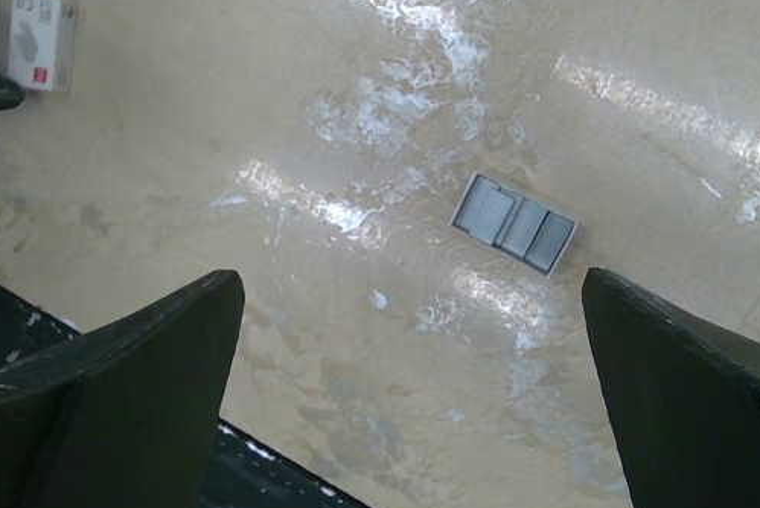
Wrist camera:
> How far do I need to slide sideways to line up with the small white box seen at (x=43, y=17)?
left: 215 mm
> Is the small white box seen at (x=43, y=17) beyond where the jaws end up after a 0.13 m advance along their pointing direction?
yes
